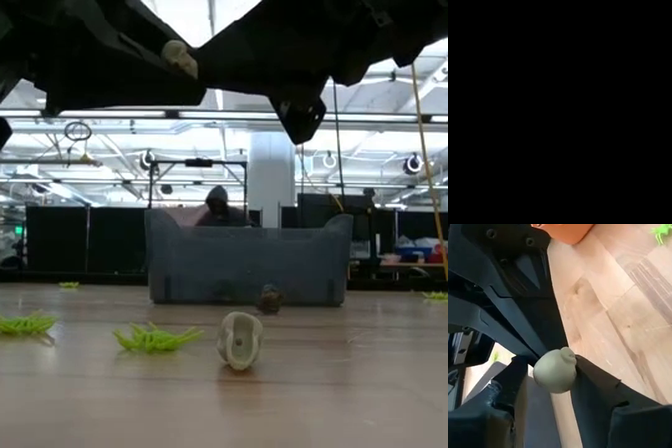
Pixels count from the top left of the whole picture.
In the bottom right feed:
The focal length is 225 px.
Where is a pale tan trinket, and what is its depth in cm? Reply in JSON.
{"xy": [555, 369], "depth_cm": 9.1}
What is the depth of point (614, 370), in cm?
23.9
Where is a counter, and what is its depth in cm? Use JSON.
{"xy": [666, 323], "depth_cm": 20.9}
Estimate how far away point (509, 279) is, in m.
0.109
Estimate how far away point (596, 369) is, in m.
0.083
